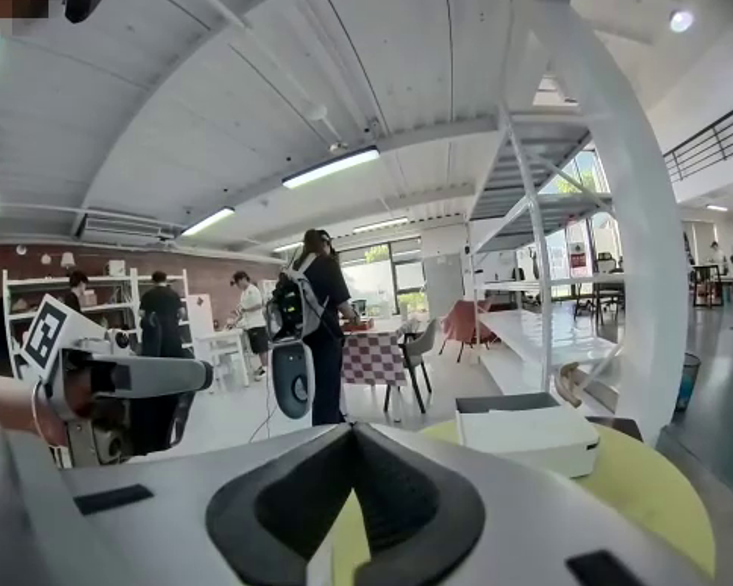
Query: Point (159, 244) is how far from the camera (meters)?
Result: 3.573 m.
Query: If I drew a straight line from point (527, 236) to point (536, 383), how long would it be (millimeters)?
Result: 1348 mm.
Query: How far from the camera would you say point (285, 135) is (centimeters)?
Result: 224.8 cm.
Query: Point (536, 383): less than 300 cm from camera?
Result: Yes.
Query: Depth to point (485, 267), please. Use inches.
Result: 224.1 in.
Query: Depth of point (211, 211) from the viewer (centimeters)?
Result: 353.0 cm.
